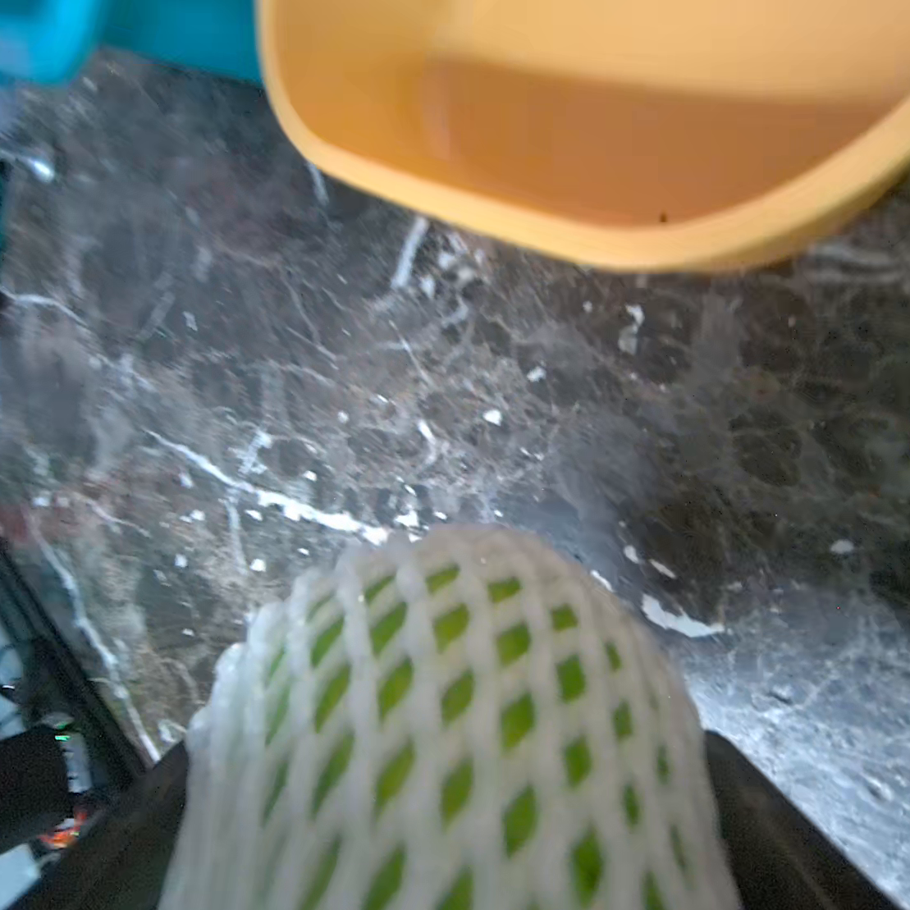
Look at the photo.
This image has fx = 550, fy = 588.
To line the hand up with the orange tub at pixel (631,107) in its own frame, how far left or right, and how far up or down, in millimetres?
right 51mm and up 99mm
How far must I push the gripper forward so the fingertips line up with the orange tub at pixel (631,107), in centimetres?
11.3cm
